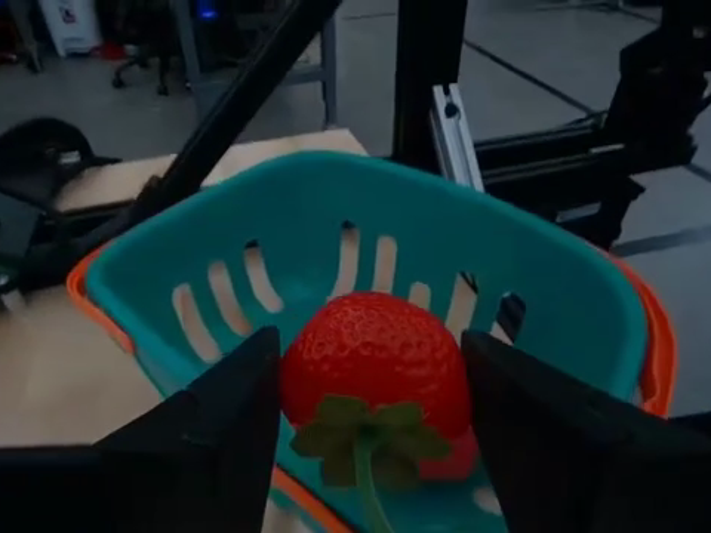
What's the depth of point (366, 191) in this frame?

27.9 cm.

Depth reading at point (92, 86)?

306.1 cm.

What distance is point (24, 252) from the camera at?

32.6 cm.

What depth would a depth sensor at the camera report for point (291, 396)?

9.4 cm.

Work out how far point (24, 252) is from point (366, 191).

24.9 cm.

